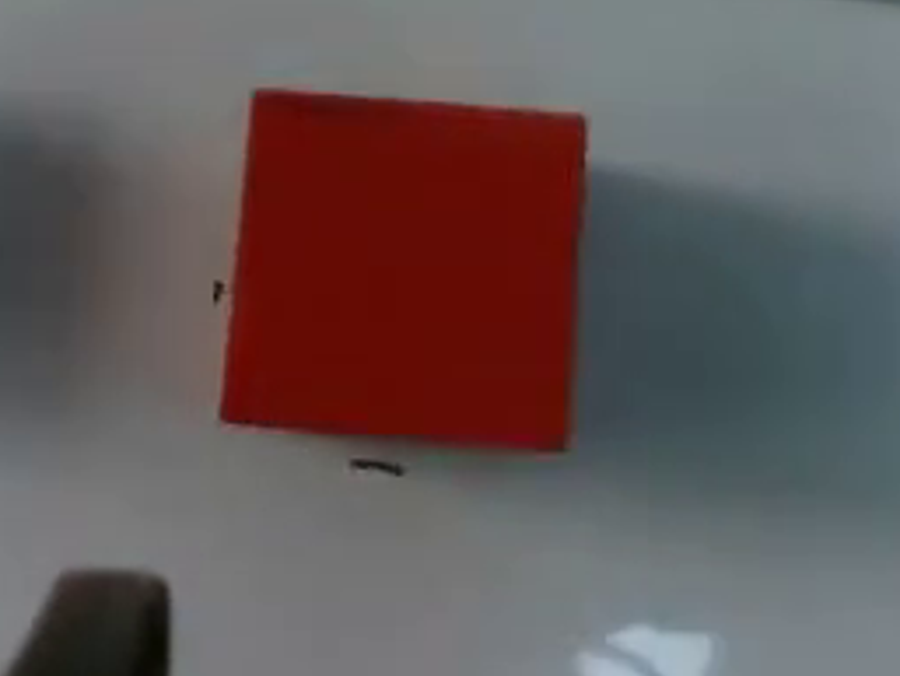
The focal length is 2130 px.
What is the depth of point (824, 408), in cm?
35.9
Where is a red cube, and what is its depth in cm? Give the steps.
Location: (407, 229)
Edges: (238, 256), (576, 284)
Size in the image = sqrt((576 - 238)^2 + (284 - 256)^2) = 339 px
Physical size: about 5.0 cm
Depth = focal length * physical size / size in the image = 2130 * 5.0 / 339 = 31.4 cm
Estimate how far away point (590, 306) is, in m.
0.364
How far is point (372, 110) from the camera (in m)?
0.318
